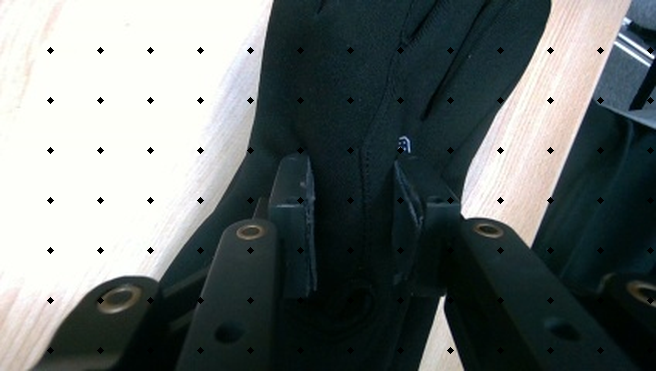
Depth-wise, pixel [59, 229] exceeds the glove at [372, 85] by 4.8 centimeters.
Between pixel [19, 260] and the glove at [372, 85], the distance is 16.5 centimeters.
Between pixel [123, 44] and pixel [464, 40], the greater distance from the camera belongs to pixel [123, 44].
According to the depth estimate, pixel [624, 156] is 21.0 centimeters from the camera.
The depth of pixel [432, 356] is 16.1 centimeters.
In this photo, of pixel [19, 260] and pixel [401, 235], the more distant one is pixel [19, 260].
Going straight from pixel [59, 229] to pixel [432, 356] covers 18.1 centimeters.
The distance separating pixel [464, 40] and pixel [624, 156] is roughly 16.7 centimeters.
